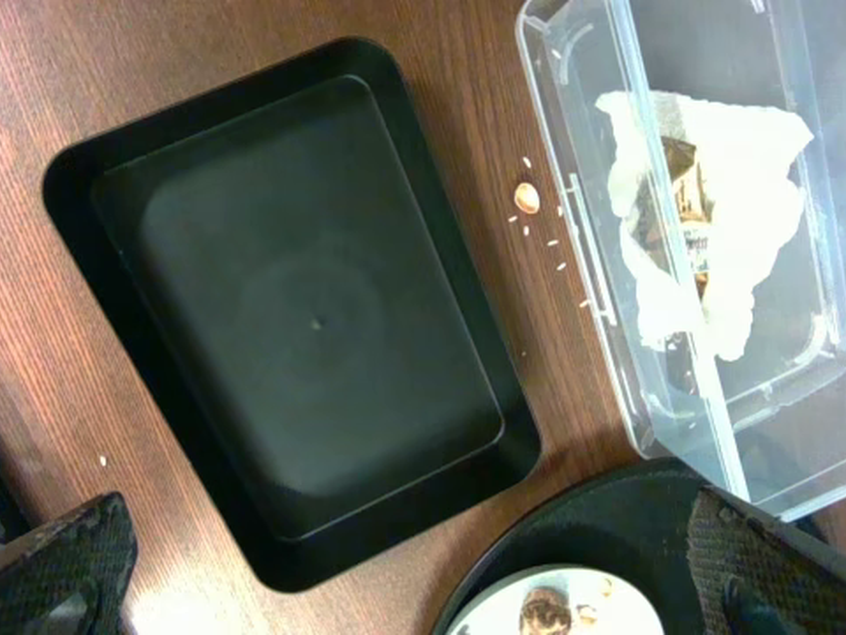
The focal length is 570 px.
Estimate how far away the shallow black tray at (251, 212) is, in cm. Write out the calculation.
True size ≈ 28.3 cm
Edges: (205, 94), (385, 548)
Apparent size = √((385 − 205)² + (548 − 94)²) = 488 px
Distance = focal length × true size / apparent size = 570 × 28.3 / 488 = 33.1 cm
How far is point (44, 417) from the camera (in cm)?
32.7
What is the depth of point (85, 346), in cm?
32.4
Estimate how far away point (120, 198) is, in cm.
31.4
